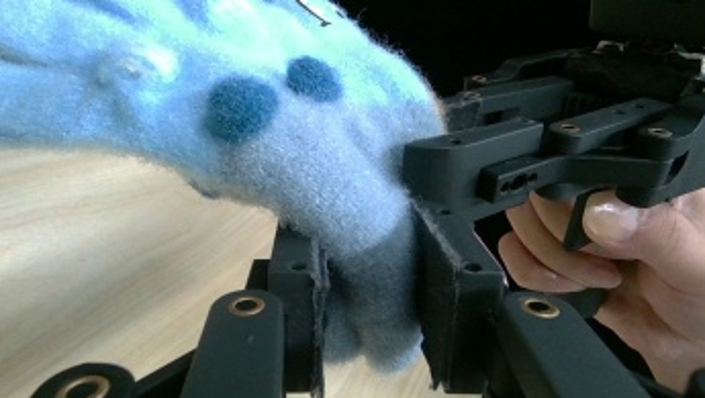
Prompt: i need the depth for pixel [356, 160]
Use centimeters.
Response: I'd say 9.2 centimeters.

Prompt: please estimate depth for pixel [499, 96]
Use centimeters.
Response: 15.2 centimeters or so.

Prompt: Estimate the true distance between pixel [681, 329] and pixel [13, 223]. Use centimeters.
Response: I'd say 28.5 centimeters.

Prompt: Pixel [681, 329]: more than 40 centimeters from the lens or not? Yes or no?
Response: no

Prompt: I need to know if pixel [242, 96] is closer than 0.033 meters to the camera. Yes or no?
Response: no

